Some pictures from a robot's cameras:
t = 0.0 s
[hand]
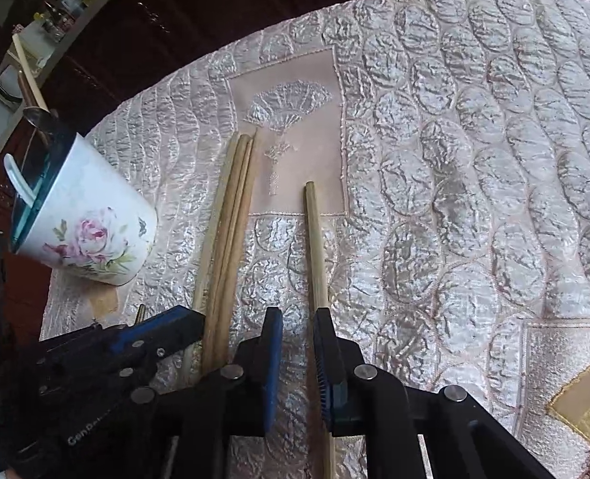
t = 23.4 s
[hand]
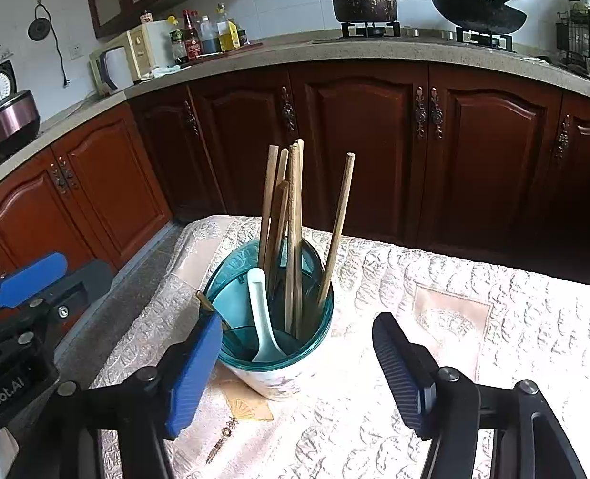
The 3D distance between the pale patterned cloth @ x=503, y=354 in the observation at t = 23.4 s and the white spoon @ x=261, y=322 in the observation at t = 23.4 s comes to 11.3 inches.
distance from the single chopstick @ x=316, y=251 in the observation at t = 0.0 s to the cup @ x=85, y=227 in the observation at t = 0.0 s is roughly 6.7 inches
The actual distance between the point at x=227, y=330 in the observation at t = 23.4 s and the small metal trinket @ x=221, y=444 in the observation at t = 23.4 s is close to 5.3 inches.
